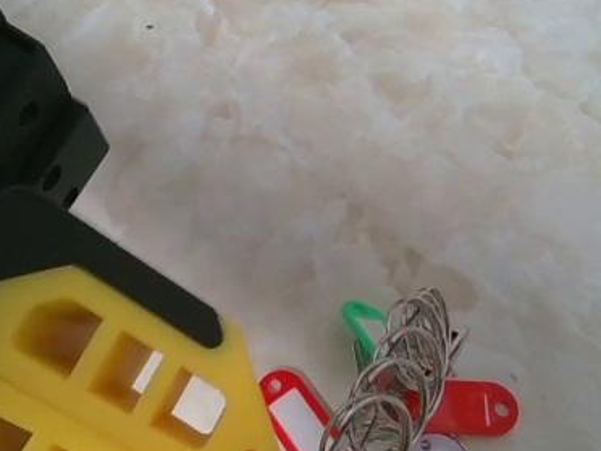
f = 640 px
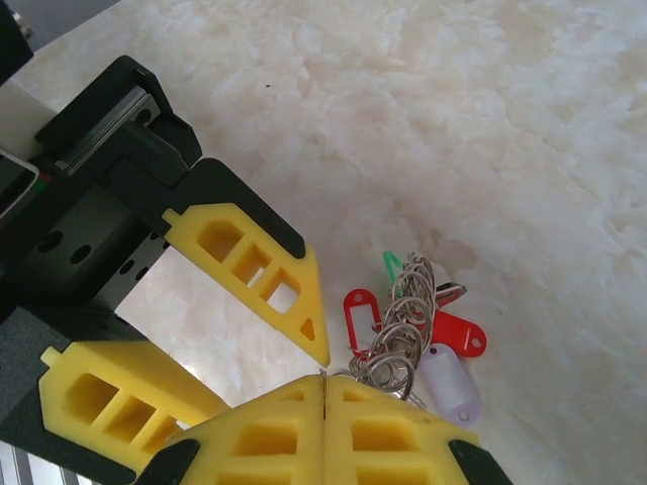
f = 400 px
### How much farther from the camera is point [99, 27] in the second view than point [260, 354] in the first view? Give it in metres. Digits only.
0.206

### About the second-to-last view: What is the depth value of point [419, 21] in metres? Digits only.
0.361

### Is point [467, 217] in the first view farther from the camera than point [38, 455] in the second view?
yep

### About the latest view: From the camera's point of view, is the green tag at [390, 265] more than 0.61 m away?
nope

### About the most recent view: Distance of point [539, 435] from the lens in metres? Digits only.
0.218

